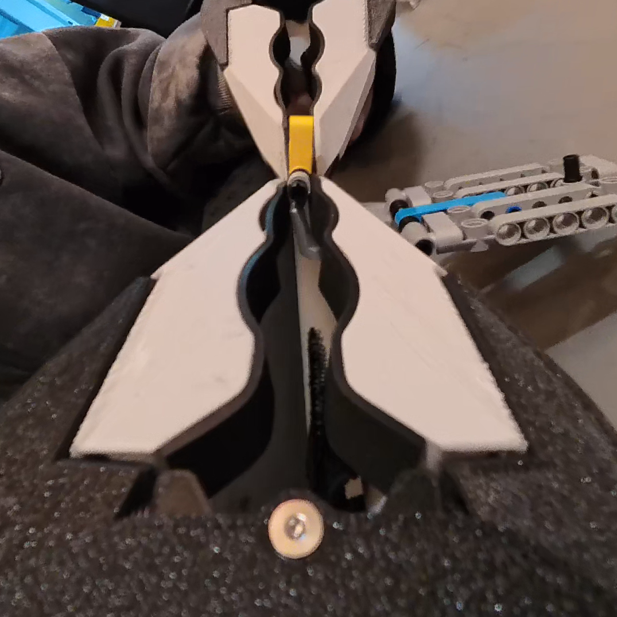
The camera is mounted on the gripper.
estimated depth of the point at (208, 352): 80 millimeters
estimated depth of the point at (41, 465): 66 millimeters
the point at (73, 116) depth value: 334 millimeters
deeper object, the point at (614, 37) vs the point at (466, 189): The point at (614, 37)
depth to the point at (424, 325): 85 millimeters
